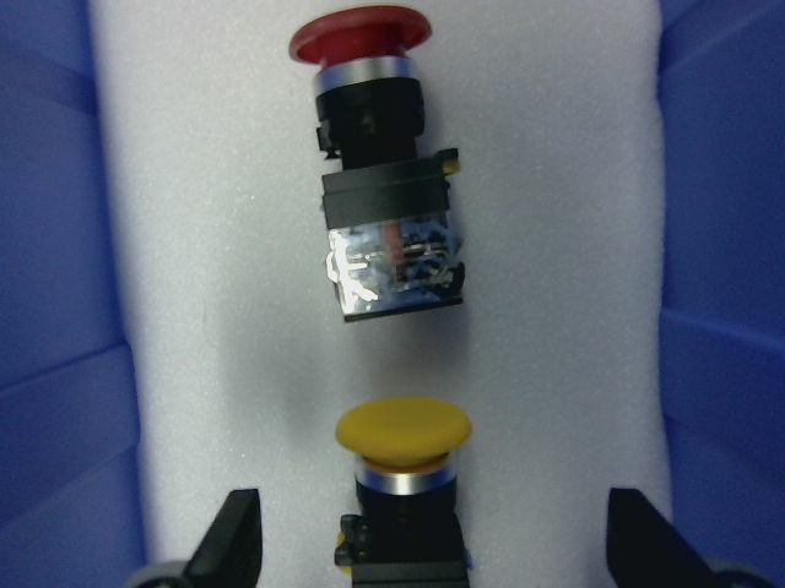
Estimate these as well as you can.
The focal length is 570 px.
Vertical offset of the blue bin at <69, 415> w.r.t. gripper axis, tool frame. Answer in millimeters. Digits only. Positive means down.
-26
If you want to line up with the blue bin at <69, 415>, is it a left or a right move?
left
